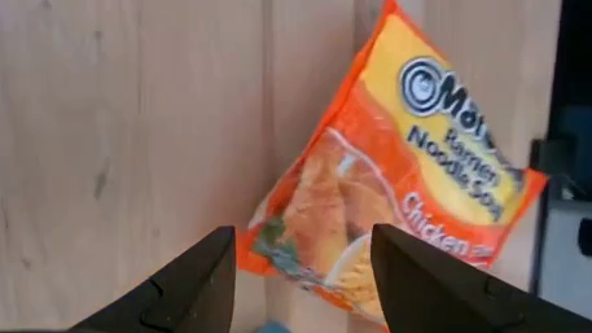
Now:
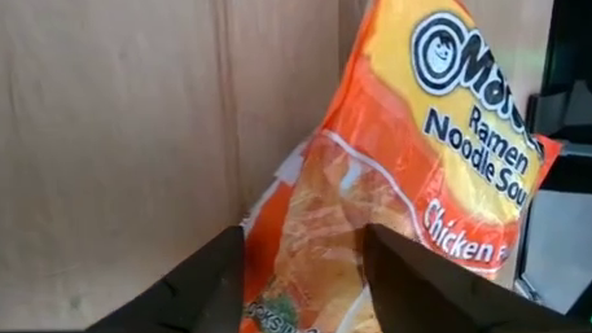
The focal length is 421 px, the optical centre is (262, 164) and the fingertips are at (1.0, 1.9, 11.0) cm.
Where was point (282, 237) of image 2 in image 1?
[293, 198]
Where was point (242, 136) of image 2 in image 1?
[276, 130]
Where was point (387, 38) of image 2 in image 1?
[379, 71]
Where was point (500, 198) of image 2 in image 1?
[474, 203]
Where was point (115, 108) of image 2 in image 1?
[195, 104]
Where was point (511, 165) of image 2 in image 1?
[484, 177]
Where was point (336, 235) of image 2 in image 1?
[332, 203]
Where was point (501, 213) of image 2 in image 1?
[475, 216]
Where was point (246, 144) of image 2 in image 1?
[279, 135]
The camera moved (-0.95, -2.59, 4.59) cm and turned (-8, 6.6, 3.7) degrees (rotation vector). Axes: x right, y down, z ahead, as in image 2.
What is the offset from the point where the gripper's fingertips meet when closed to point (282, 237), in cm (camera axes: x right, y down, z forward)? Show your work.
Match in image 1: (293, 198)
Lens distortion: small
Without the rotation = (293, 198) rotated by (8, -6.6, -3.7) degrees = (245, 139)
Shift in y = 139 - 237 = -98 px
Pixels from centre = 139 - 164 = -25 px
Depth = (focal length * move down - pixels from centre * move ahead) / shift = (421 * (-2.59) - (-25) * 4.59) / (-98) = (-1090.39 - (-114.75)) / (-98) = -975.64 / (-98) = 10.0 cm
Right of the camera = (x - centre x) * depth / focal length = (282 - 262) * 10.0 / 421 = 0.5 cm
Down from the camera = (y - centre y) * depth / focal length = (237 - 164) * 10.0 / 421 = 1.7 cm
Offset = (right, down, depth) - fingertips = (0.5, 1.7, 10.0) - (1.0, 1.9, 11.0) = (-0.5, -0.2, -1.0) cm
Would closing now pinch that exact spot? yes
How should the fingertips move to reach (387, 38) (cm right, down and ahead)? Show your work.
Match in image 1: (379, 71)
Lens distortion: small
Without the rotation = (379, 71) rotated by (8, -6.6, -3.7) degrees = (324, 4)
Shift in x = 324 - 387 = -63 px
Pixels from centre = 324 - 262 = 62 px
Depth = (focal length * move right - pixels from centre * move ahead) / shift = (421 * (-0.95) - 62 * 4.59) / (-63) = (-399.95 - 284.58) / (-63) = -684.53 / (-63) = 10.9 cm
Right of the camera = (x - centre x) * depth / focal length = (387 - 262) * 10.9 / 421 = 3.2 cm
Down from the camera = (y - centre y) * depth / focal length = (38 - 164) * 10.9 / 421 = -3.3 cm
Offset = (right, down, depth) - fingertips = (3.2, -3.3, 10.9) - (1.0, 1.9, 11.0) = (2.2, -5.2, -0.1) cm
Would closing now pinch that exact spot? no
